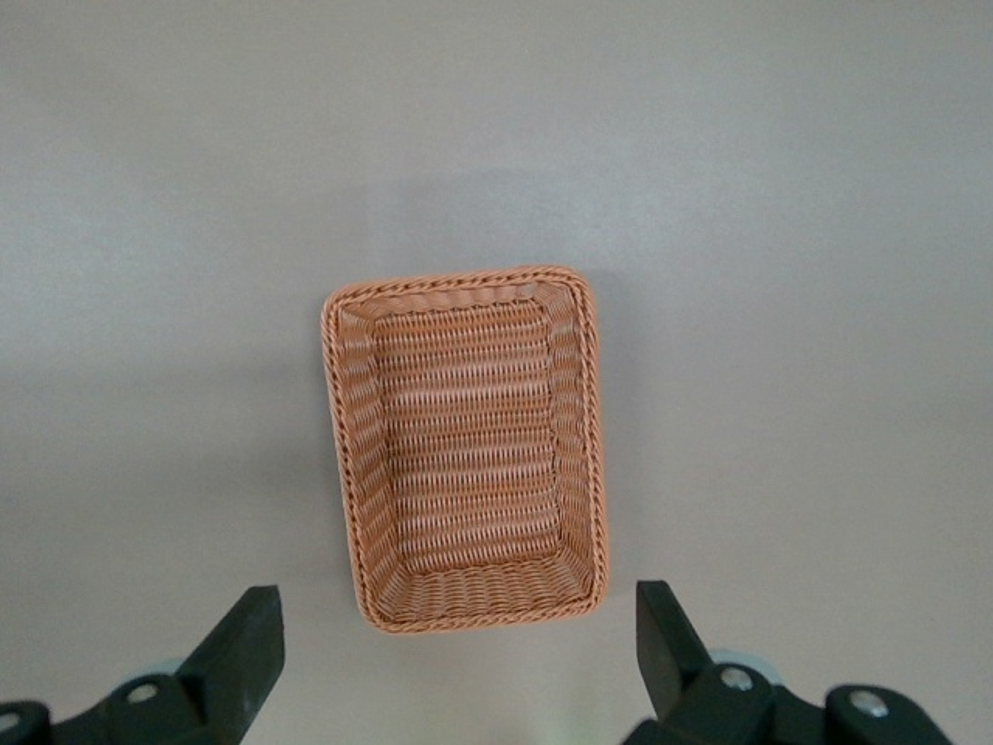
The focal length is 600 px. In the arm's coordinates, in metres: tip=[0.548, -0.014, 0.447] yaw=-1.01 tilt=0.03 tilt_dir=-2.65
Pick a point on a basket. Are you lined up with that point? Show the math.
Basket: pixel (463, 373)
Going straight down, the gripper lands at: (485, 368)
Offset right in the image ≈ -0.022 m
Offset up in the image ≈ -0.004 m
Image right, in the arm's axes = (cos(yaw), sin(yaw)) = (cos(-1.01), sin(-1.01)) = (0.532, -0.847)
Image up, in the arm's axes = (-sin(yaw), cos(yaw)) = (0.847, 0.532)
Move = offset right * image right + offset up * image up = -0.022 * (0.532, -0.847) + (-0.004) * (0.847, 0.532) = (-0.015, 0.017) m
New position = tip + move = (0.548, -0.014) + (-0.015, 0.017) = (0.533, 0.003) m
Length of the move = sqrt((-0.015)^2 + 0.017^2) = 0.023 m
Lined up (within 0.02 m)? 0.023 >= 0.02, so no
